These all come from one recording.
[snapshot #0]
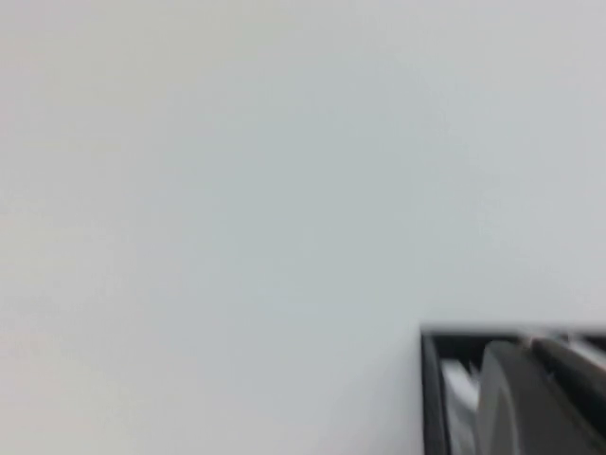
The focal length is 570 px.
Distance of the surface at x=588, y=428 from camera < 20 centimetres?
yes
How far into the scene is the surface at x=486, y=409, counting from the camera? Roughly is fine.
roughly 11 centimetres
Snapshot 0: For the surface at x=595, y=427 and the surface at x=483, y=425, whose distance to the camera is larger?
the surface at x=483, y=425
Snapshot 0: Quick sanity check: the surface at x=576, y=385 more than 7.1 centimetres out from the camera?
yes
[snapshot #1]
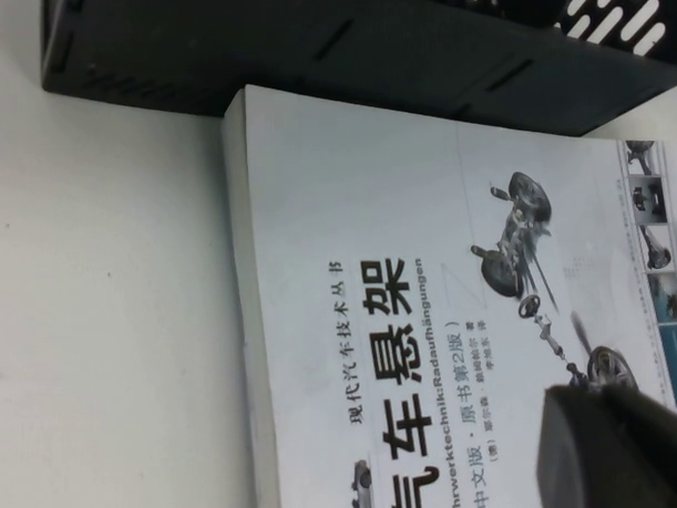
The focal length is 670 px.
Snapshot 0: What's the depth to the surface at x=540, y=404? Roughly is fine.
roughly 8 centimetres
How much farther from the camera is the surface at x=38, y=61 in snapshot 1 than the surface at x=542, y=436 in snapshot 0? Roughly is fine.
20 centimetres
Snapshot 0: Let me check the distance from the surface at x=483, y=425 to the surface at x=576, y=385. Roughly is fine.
roughly 3 centimetres
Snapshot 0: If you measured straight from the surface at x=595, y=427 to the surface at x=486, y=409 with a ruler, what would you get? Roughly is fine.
roughly 3 centimetres
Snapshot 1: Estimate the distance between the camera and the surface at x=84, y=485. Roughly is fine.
roughly 23 centimetres
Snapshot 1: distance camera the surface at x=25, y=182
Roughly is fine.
roughly 26 centimetres
